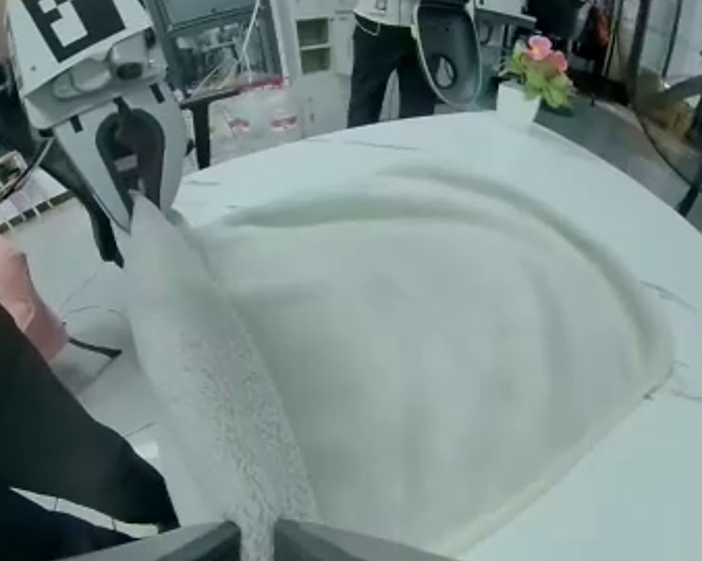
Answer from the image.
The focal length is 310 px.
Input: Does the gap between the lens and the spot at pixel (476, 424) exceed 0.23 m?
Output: no
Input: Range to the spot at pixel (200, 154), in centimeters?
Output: Somewhere near 111.0 cm.
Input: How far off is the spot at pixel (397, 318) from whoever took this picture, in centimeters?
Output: That's 21.1 cm.
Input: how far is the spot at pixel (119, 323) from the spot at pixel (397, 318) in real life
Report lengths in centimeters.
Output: Somewhere around 142.3 cm.
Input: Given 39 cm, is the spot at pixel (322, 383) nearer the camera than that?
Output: yes
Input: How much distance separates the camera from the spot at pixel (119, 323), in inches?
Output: That's 45.5 in.
